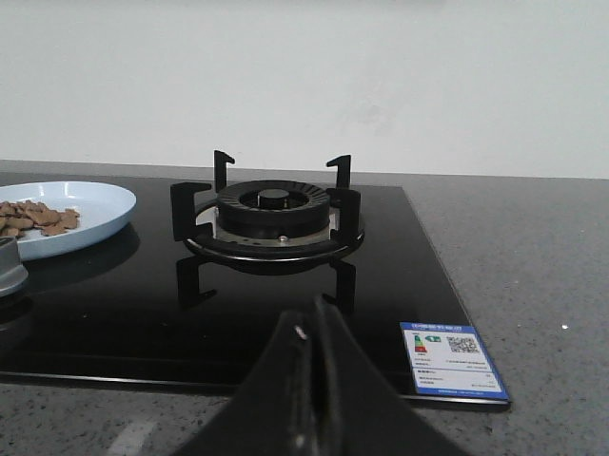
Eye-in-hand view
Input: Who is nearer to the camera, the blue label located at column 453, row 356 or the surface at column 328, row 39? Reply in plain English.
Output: Should be the blue label located at column 453, row 356.
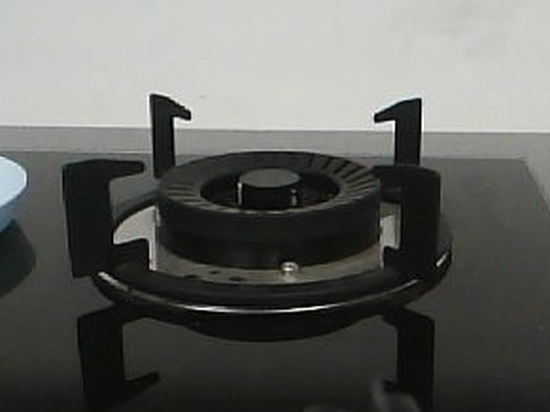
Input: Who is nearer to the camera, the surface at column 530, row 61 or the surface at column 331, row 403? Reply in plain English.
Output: Should be the surface at column 331, row 403.
